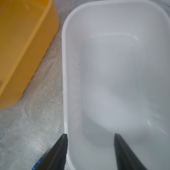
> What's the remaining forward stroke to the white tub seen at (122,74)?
12.3cm
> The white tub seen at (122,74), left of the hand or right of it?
Right
